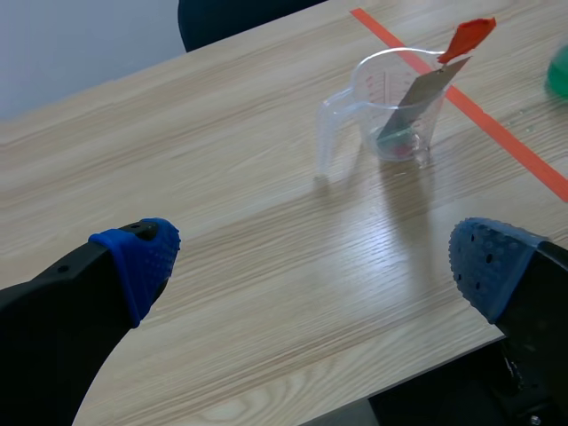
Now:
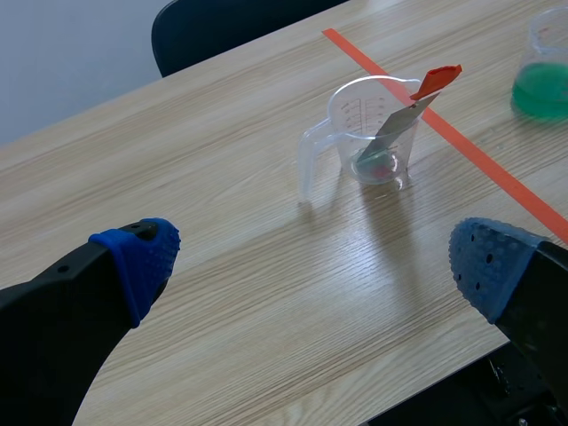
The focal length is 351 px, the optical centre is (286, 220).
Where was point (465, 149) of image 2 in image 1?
[492, 130]
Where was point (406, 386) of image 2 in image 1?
[415, 362]
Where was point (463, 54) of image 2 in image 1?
[497, 36]
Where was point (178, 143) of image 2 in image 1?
[199, 115]
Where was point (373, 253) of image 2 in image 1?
[388, 229]
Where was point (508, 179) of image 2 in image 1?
[537, 162]
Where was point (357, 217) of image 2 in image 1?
[374, 193]
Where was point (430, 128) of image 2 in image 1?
[456, 108]
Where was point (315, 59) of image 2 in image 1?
[341, 37]
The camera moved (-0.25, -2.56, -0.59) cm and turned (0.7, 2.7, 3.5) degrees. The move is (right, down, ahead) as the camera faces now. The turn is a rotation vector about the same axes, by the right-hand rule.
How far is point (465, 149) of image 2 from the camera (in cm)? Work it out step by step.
In image 1: (492, 130)
Lens distortion: small
Without the rotation = (492, 130) rotated by (-0.7, -2.7, -3.5) degrees = (464, 125)
Shift in y = 125 − 149 = -24 px
Pixels from centre = 125 − 220 = -95 px
Depth = (focal length × move down − pixels from centre × move ahead) ÷ shift = (351 × (-2.56) − (-95) × (-0.59)) ÷ (-24) = (-898.56 − 56.05) ÷ (-24) = -954.61 ÷ (-24) = 39.8 cm
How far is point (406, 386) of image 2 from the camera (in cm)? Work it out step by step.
In image 1: (415, 362)
Lens distortion: small
Without the rotation = (415, 362) rotated by (-0.7, -2.7, -3.5) degrees = (406, 357)
Shift in y = 357 − 386 = -29 px
Pixels from centre = 357 − 220 = 137 px
Depth = (focal length × move down − pixels from centre × move ahead) ÷ shift = (351 × (-2.56) − 137 × (-0.59)) ÷ (-29) = (-898.56 − (-80.83)) ÷ (-29) = -817.73 ÷ (-29) = 28.2 cm
